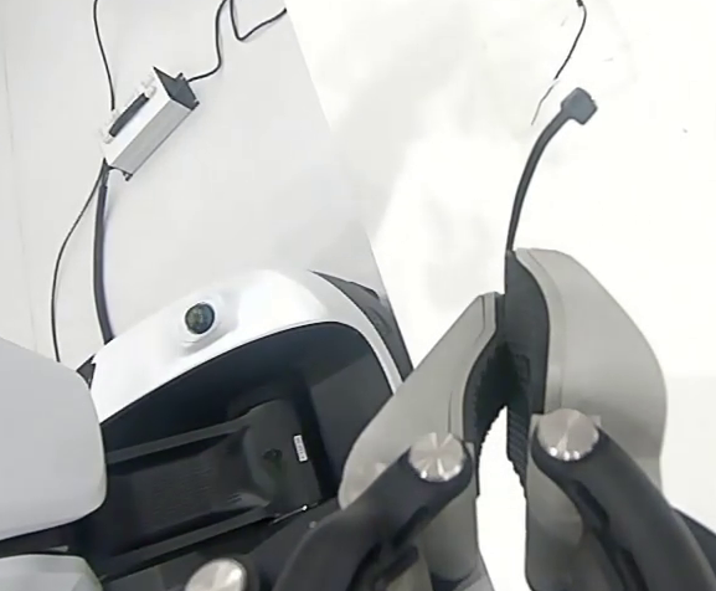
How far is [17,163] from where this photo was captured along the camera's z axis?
203.8 centimetres

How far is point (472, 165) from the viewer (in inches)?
16.12

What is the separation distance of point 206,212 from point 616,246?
134.6cm

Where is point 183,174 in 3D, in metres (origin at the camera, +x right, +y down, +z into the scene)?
(-0.429, -0.315, 1.653)

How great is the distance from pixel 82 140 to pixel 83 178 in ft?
0.41

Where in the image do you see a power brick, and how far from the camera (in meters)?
(152, 118), 1.674 meters

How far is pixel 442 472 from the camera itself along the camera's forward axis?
0.09 metres

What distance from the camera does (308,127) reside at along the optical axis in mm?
1462

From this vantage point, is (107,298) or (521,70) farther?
(107,298)

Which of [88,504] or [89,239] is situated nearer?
[88,504]

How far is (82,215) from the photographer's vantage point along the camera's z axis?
181.6cm

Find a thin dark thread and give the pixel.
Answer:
(583,21)

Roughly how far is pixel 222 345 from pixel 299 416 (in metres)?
0.16

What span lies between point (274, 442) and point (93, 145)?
4.197ft

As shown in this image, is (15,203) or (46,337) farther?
(15,203)

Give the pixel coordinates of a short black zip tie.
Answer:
(525, 171)

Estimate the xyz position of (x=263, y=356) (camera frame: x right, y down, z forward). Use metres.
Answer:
(-0.125, 0.089, 0.921)

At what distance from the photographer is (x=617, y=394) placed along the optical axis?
9.5 cm

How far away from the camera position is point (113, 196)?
5.831 ft

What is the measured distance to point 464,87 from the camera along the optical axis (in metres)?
0.42
